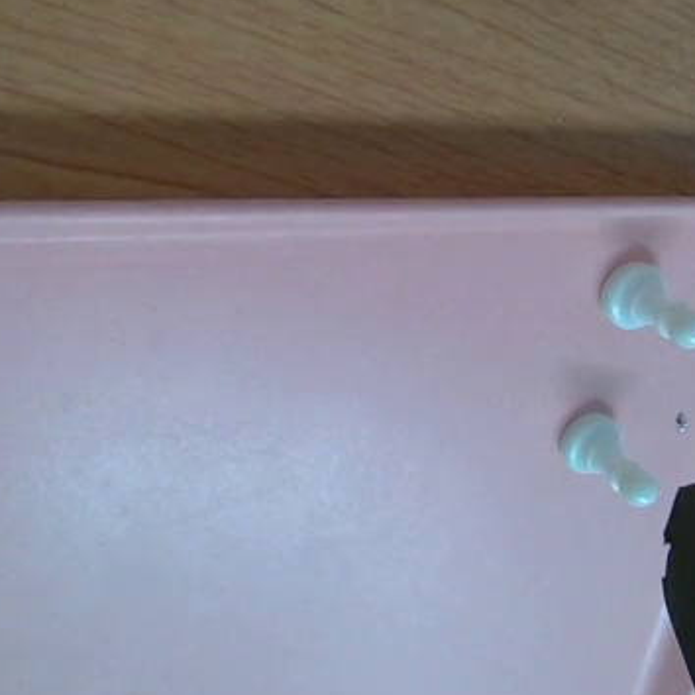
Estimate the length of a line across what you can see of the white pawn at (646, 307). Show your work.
Actual size ≈ 2.3 cm
Edges: (612, 272), (688, 349)
Apparent size = √((688 − 612)² + (349 − 272)²) = 108 px
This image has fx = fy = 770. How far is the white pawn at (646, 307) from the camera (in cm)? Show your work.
Depth = focal length × actual size ÷ apparent size = 770 × 2.3 ÷ 108 = 16.4 cm
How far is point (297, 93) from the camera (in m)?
0.140
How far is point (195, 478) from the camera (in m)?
0.162
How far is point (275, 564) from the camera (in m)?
0.177
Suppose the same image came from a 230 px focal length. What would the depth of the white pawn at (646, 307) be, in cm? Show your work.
Depth = focal length × actual size ÷ apparent size = 230 × 2.3 ÷ 108 = 4.9 cm
